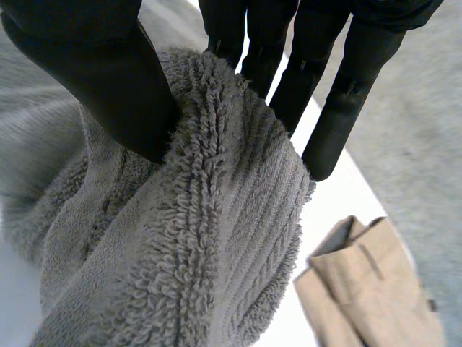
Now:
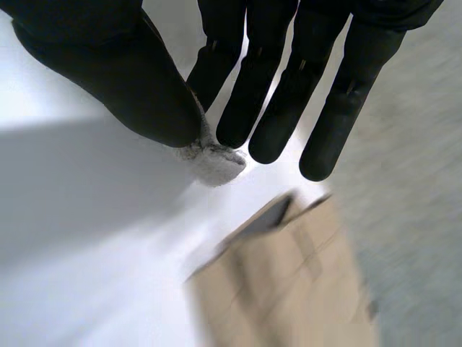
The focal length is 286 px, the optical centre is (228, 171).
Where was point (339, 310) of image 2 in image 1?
[404, 303]
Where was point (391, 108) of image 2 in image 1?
[433, 128]
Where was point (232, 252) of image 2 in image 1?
[317, 264]
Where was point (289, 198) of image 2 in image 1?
[352, 219]
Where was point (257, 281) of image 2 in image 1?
[338, 282]
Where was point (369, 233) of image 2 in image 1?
[431, 241]
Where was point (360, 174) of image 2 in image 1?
[413, 188]
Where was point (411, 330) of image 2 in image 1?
out of view
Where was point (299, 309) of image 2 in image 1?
[372, 301]
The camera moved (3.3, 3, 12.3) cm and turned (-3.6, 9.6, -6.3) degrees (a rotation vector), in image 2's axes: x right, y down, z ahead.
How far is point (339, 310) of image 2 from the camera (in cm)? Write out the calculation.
Match in image 1: (404, 303)
Lens distortion: small
Corrected for the turn = (404, 303) rotated by (3.6, -9.6, 6.3) degrees = (328, 287)
Shift in y = 287 − 310 = -23 px
Pixels from centre = 287 − 171 = 116 px
Depth = (focal length × move down − pixels from centre × move ahead) / shift = (286 × 3 − 116 × 12.3) / (-23) = (858 − 1426.8) / (-23) = -568.8 / (-23) = 24.7 cm
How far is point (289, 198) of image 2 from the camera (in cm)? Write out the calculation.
Match in image 1: (352, 219)
Lens distortion: small
Corrected for the turn = (352, 219) rotated by (3.6, -9.6, 6.3) degrees = (293, 209)
Shift in y = 209 − 198 = 11 px
Pixels from centre = 209 − 171 = 38 px
Depth = (focal length × move down − pixels from centre × move ahead) / shift = (286 × 3 − 38 × 12.3) / 11 = (858 − 467.4) / 11 = 390.6 / 11 = 35.5 cm
